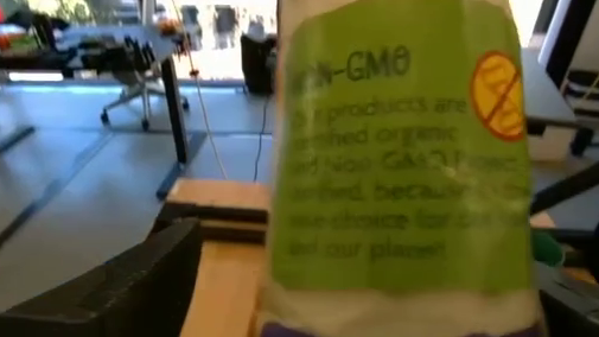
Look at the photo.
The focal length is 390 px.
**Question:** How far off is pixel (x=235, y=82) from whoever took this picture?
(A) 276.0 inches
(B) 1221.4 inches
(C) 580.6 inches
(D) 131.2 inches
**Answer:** D

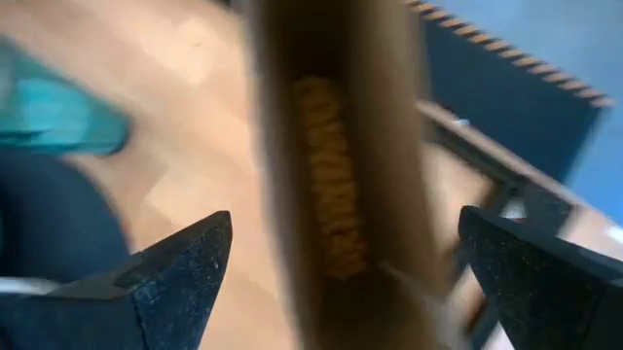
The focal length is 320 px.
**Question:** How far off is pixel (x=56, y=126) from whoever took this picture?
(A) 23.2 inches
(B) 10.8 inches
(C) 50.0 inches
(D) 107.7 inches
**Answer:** B

